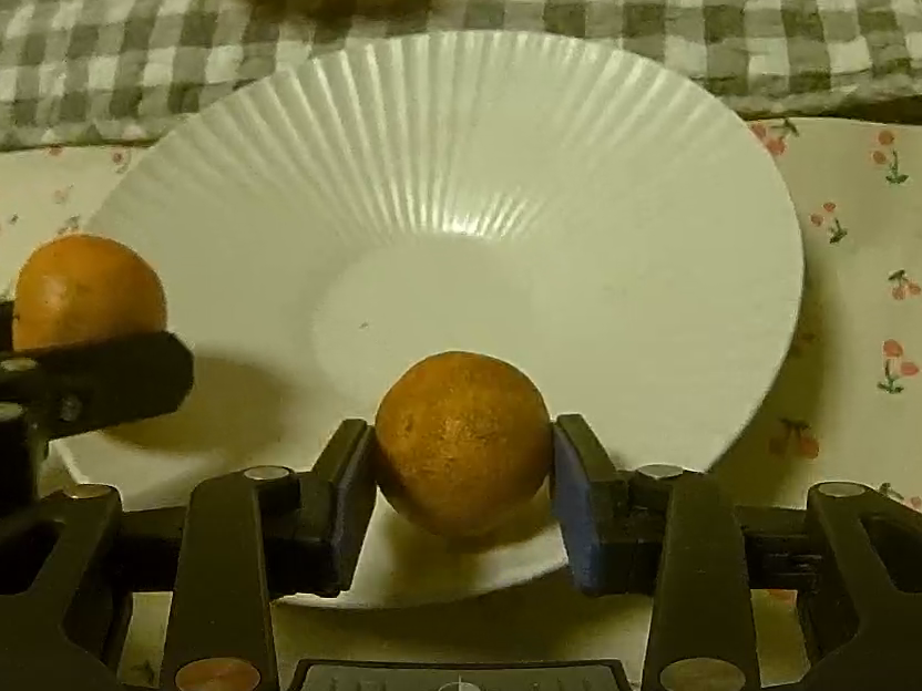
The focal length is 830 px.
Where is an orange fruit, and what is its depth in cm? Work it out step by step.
Location: (463, 434)
Endpoints: (463, 351), (463, 538)
Apparent size = 538 - 351 = 187 px
Physical size ≈ 3.2 cm
Depth = focal length × physical size / apparent size = 830 × 3.2 / 187 = 14.2 cm
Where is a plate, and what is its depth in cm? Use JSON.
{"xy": [550, 205], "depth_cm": 26.3}
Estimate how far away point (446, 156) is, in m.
0.283
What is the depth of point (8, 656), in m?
0.054
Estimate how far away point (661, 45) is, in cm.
29.2
